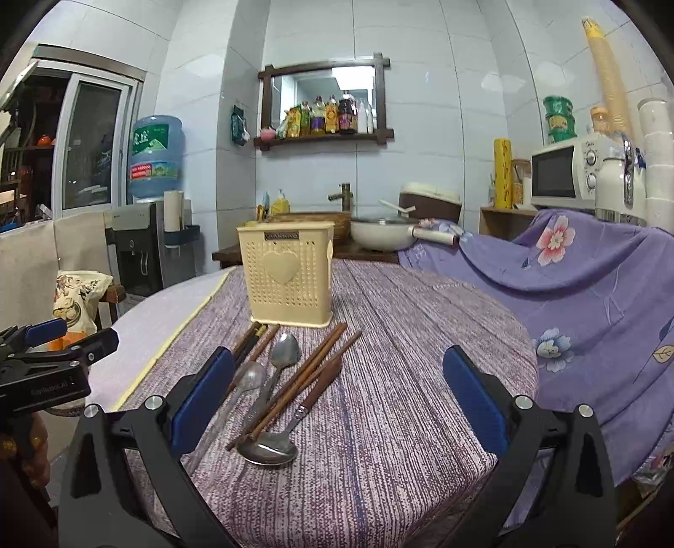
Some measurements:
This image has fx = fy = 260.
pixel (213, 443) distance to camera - 0.169m.
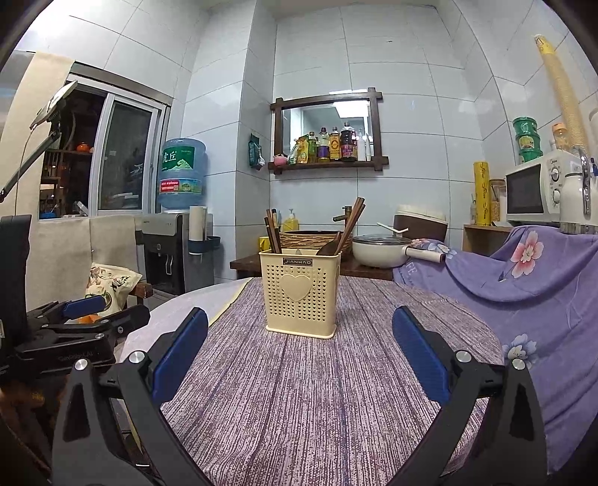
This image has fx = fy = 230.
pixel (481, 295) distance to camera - 0.566m.
